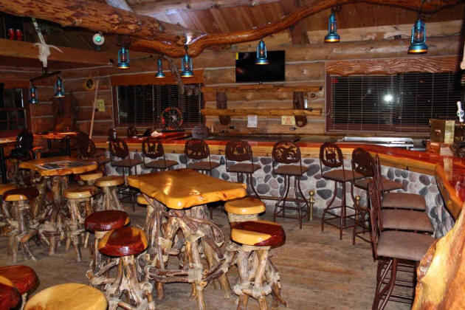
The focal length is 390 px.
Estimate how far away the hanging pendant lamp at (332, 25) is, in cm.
499.6
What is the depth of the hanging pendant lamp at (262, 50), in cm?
532.0
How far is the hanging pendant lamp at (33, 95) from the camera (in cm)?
723.4
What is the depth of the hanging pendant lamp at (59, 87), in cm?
636.3
